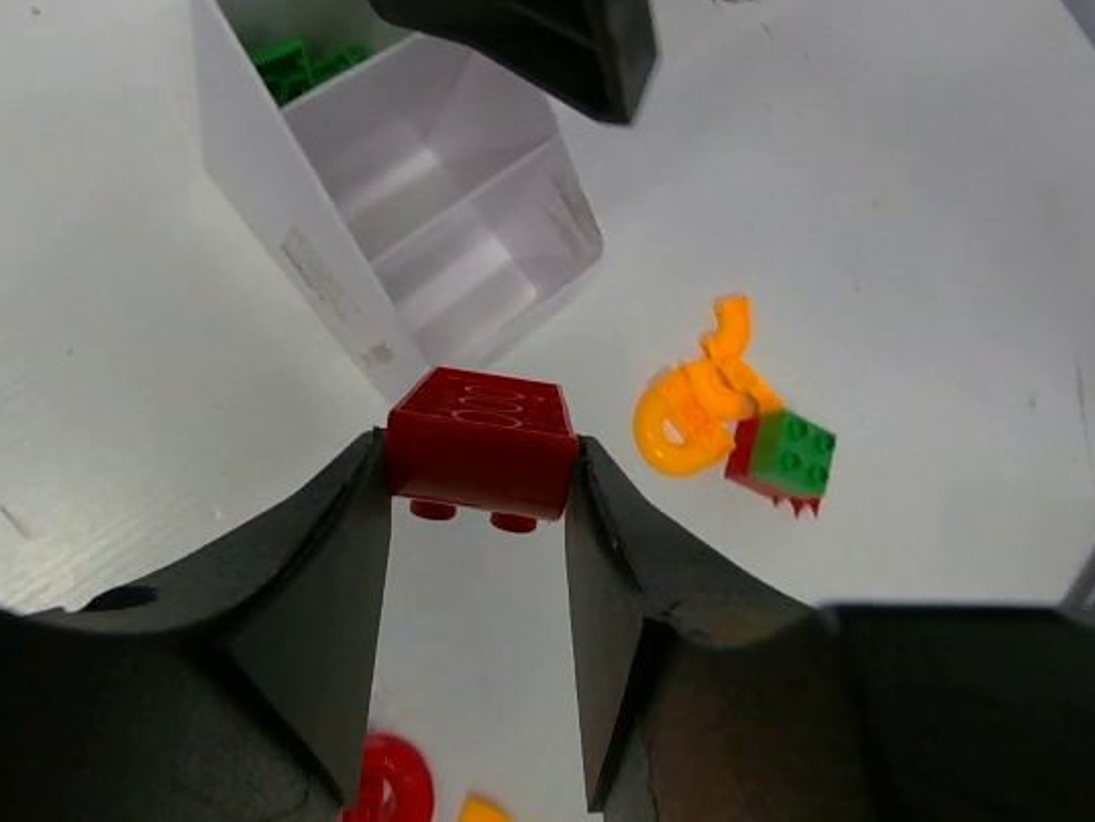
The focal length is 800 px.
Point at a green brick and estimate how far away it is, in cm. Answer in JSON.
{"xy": [792, 449], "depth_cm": 37.1}
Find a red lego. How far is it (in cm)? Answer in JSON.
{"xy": [476, 439], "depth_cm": 13.6}
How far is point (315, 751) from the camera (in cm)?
8.8
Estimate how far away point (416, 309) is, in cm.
35.9
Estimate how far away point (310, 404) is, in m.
0.34
